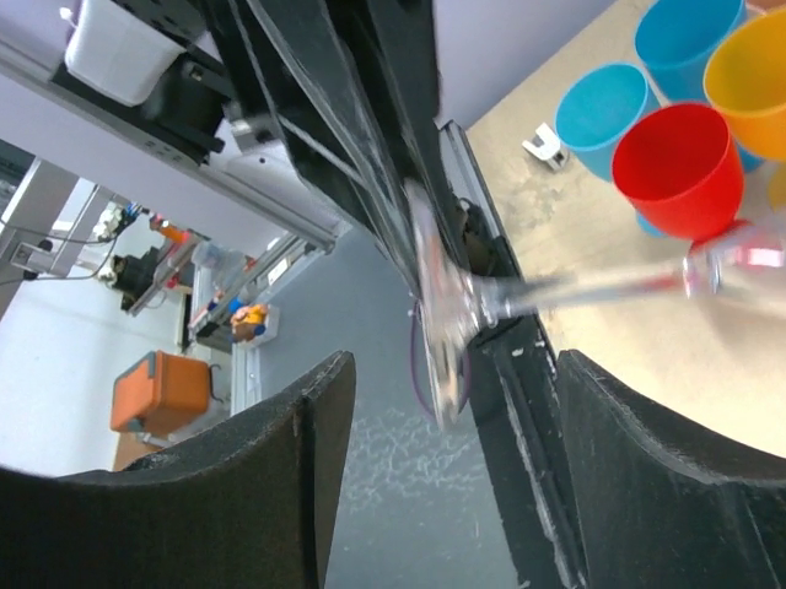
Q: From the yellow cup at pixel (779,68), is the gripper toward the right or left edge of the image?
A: Left.
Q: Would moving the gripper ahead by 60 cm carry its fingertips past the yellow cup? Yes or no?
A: Yes.
